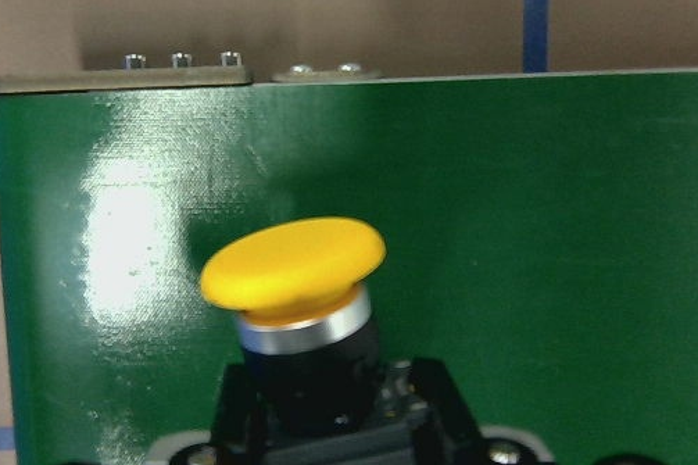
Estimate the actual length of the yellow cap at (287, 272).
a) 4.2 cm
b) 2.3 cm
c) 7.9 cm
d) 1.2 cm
a)

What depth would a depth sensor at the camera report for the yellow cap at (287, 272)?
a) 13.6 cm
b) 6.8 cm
a)

